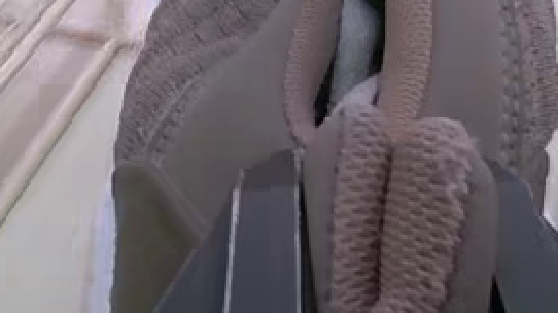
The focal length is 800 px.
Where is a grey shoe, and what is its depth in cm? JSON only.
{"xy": [355, 15], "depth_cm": 10.8}
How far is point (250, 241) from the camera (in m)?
0.071
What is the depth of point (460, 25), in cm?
10.4
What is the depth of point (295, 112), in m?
0.103
